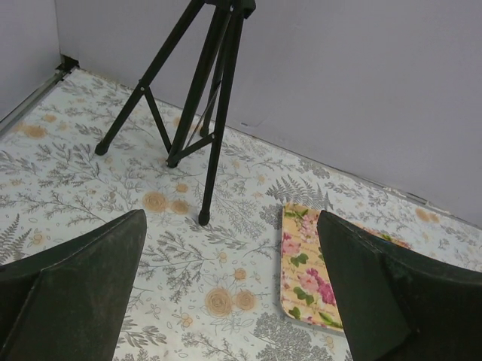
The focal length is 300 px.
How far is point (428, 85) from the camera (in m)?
0.558
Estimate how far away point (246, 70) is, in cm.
58.1
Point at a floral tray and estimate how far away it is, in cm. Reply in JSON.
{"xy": [309, 301], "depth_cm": 46.1}
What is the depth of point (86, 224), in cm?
41.1
